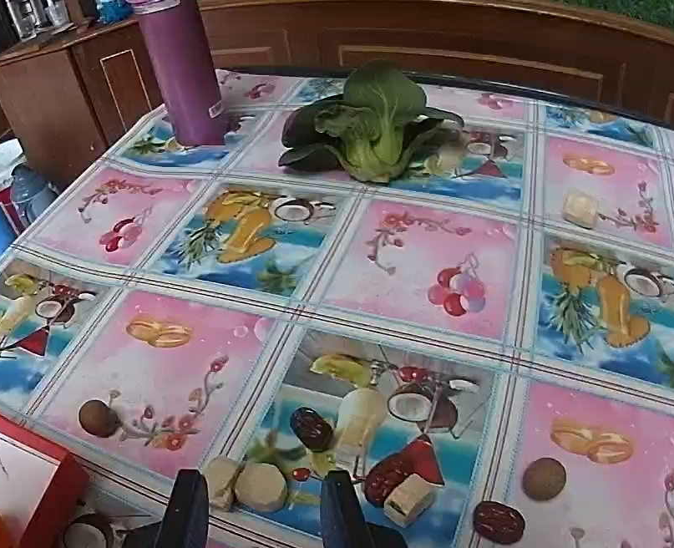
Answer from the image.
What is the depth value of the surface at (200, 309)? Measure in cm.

35.6cm

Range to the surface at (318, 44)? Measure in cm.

126.8cm

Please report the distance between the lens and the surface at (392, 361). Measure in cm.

31.1cm

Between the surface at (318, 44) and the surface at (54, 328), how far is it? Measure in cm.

113.4cm

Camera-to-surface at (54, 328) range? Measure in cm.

35.4cm

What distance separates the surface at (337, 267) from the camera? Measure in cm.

37.8cm

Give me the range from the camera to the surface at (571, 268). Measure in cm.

36.4cm

